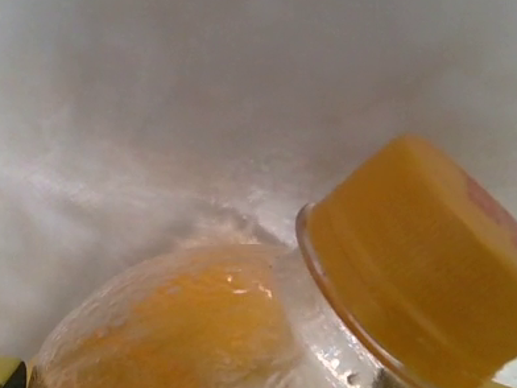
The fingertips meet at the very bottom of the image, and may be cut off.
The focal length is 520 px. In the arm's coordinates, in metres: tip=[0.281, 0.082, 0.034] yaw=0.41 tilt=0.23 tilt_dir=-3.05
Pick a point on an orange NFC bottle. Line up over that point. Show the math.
Orange NFC bottle: at (243, 375)
Going straight down, the gripper lands at: (229, 307)
Gap right in the image: about 0.010 m
Gap up in the image: about 0.020 m (measured parallel to the ground, though from here the point appears below the landing spot)
Image right, in the arm's axes = (cos(yaw), sin(yaw)) = (cos(0.41), sin(0.41)) = (0.917, 0.399)
Image up, in the arm's axes = (-sin(yaw), cos(yaw)) = (-0.399, 0.917)
Move = gap right * image right + gap up * image up = 0.010 * (0.917, 0.399) + 0.020 * (-0.399, 0.917) = (0.001, 0.022) m
Goal = tip + move = (0.281, 0.082) + (0.001, 0.022) = (0.282, 0.104) m
Distance to move = sqrt(0.001^2 + 0.022^2) = 0.022 m
Already lined up (within 0.02 m)? 0.022 >= 0.02, so no
